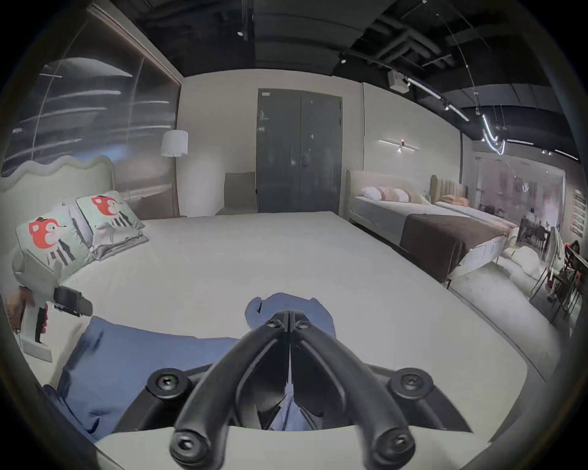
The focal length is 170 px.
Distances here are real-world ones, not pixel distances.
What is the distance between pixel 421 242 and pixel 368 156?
2107 millimetres

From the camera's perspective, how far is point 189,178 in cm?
240.9

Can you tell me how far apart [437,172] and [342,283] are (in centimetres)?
461.8

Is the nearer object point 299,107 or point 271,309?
point 271,309

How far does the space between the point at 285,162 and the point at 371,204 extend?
1.481m

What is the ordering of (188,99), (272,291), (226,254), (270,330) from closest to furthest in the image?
(270,330) → (272,291) → (226,254) → (188,99)

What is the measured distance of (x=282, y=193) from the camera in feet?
9.222

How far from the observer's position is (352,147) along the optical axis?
2.717 metres

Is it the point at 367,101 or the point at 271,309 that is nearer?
the point at 271,309

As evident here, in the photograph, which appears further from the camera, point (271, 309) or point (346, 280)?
point (346, 280)

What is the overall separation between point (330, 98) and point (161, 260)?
3273 mm

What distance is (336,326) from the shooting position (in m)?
0.317

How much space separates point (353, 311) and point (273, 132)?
2.818 meters

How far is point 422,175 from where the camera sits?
10.117 ft

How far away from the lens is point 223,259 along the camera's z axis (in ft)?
1.914

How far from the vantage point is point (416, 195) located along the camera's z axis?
2632 millimetres

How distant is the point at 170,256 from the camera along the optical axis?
0.573m

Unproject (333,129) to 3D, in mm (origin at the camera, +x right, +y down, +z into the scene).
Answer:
(681, -1813, 2574)

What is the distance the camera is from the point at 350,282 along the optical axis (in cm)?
47.0

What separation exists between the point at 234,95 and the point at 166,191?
186.1 centimetres

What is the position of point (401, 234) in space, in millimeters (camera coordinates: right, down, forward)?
(1146, -19, 1627)

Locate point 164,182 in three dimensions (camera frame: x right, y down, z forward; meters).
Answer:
(-1.900, -0.784, 2.016)

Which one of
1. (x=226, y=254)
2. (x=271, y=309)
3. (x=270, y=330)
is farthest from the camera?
(x=226, y=254)
